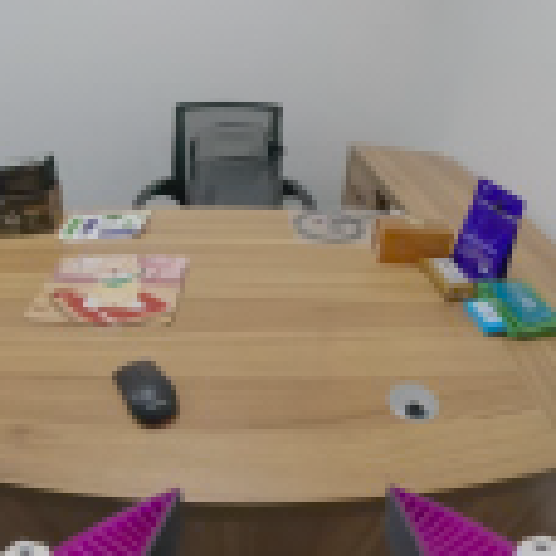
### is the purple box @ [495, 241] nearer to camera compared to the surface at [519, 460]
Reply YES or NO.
NO

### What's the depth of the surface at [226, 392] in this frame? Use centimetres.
51.4

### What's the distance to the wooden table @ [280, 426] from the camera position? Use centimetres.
47.4

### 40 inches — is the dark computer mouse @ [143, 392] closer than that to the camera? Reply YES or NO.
YES

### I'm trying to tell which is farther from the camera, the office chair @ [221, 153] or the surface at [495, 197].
office chair @ [221, 153]

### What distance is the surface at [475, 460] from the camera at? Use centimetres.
43.9

